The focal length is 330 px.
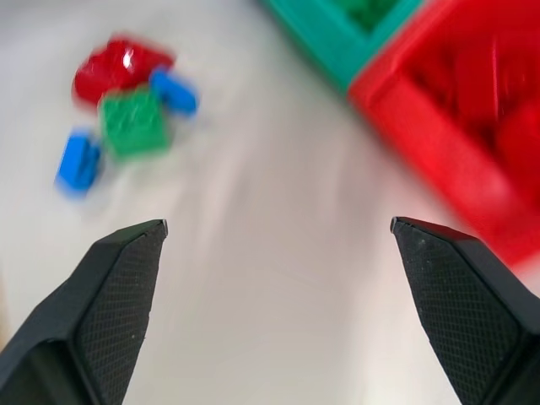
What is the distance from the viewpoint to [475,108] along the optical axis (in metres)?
0.164

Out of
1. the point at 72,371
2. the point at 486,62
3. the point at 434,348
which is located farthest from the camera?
the point at 486,62

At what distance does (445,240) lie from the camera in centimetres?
7.7

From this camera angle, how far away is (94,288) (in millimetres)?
62

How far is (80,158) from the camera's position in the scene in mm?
168

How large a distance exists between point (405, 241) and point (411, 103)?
0.109 meters

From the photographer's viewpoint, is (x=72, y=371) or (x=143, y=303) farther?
(x=143, y=303)

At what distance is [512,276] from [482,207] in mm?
116

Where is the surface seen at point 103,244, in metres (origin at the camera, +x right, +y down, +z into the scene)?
(-0.037, 0.010, 0.075)

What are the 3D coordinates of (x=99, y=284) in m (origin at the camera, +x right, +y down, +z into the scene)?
(-0.031, 0.016, 0.063)

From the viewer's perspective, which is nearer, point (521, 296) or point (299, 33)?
point (521, 296)

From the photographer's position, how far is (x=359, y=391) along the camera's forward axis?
14.3cm

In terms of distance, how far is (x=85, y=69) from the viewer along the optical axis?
0.618ft

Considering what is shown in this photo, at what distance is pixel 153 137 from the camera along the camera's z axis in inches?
7.08

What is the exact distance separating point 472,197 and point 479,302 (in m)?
0.124

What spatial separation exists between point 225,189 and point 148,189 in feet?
0.145

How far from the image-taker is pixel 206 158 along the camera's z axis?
20.1cm

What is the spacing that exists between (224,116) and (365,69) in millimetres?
89

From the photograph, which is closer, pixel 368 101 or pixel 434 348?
pixel 434 348

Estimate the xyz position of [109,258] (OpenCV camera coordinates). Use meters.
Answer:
(-0.033, 0.012, 0.069)

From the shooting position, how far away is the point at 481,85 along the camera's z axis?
0.161 metres

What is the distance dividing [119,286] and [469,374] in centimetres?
7.4

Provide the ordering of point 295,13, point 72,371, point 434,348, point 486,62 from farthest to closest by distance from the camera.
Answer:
point 295,13 → point 486,62 → point 434,348 → point 72,371
